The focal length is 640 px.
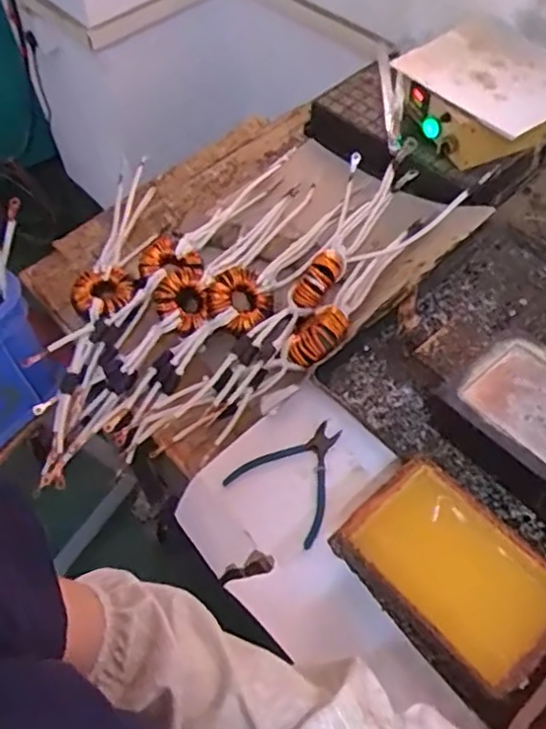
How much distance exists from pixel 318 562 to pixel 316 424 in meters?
0.17

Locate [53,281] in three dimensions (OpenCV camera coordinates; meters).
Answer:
(-0.353, -0.135, 1.027)

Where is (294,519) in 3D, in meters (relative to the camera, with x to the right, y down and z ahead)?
(0.024, 0.171, 0.719)

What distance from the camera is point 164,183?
1077 millimetres

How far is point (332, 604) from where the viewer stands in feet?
2.27

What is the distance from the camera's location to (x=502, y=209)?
0.99m

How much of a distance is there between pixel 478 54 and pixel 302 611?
843 mm

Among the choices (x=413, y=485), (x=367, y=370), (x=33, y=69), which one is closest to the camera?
(x=413, y=485)

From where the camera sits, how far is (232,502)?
29.32 inches

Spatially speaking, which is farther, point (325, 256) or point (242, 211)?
point (242, 211)

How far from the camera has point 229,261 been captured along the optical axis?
951mm

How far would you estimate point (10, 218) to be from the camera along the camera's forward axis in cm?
73.4

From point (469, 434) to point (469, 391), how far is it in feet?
0.20

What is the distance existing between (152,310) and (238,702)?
0.57m

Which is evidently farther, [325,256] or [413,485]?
[325,256]

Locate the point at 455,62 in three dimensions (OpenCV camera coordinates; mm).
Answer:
(280, -462, 972)

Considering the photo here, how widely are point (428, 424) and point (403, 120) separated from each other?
0.54 meters

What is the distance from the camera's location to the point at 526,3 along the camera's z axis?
98.9cm

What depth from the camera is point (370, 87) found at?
110.1 centimetres

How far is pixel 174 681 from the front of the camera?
406mm

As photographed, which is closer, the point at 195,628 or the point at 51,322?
the point at 195,628

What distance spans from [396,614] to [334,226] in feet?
1.76

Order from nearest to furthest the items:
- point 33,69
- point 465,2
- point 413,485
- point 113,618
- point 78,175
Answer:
point 113,618
point 413,485
point 465,2
point 33,69
point 78,175
